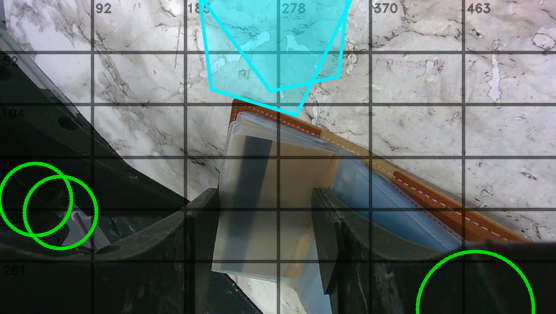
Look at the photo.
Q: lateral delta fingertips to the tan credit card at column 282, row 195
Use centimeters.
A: right 0.8
